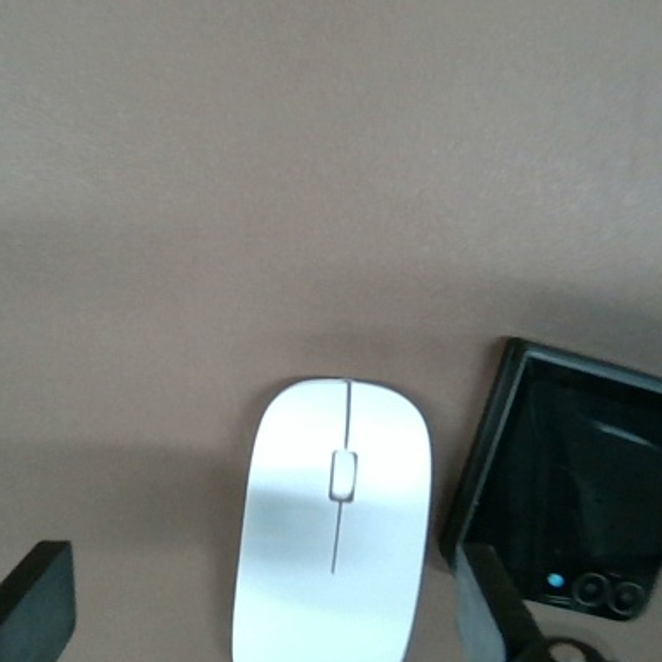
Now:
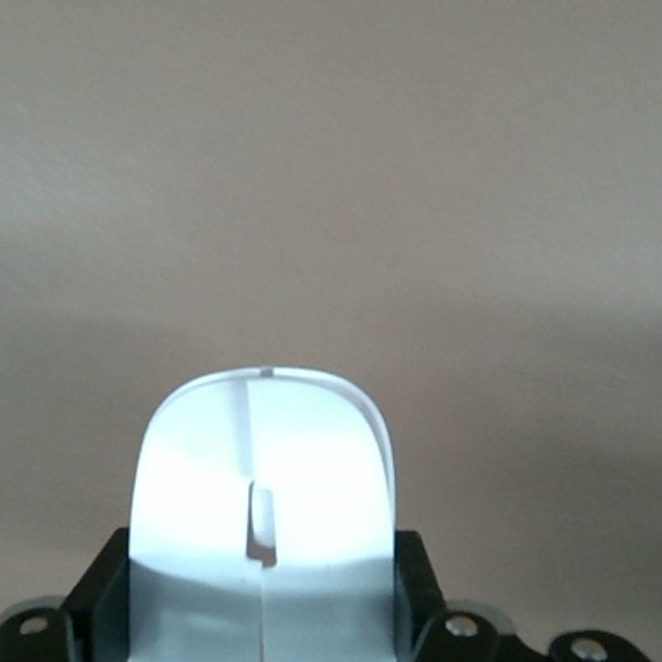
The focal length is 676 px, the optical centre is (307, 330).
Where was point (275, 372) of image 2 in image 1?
moved
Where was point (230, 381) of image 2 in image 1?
moved
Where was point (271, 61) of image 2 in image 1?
out of view
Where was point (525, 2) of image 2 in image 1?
out of view
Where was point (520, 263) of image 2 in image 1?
out of view
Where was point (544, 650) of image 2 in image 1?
on the gripper
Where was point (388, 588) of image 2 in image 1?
moved
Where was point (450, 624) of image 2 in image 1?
on the gripper
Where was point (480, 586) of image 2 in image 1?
[86, 383]
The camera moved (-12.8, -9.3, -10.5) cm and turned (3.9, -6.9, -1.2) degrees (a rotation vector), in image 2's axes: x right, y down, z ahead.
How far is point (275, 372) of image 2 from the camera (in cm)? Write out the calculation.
Same point in image 1: it moved, so can't triangulate
Depth ≈ 14.1 cm
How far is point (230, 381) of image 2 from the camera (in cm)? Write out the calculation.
Same point in image 1: it moved, so can't triangulate
Depth ≈ 13.5 cm
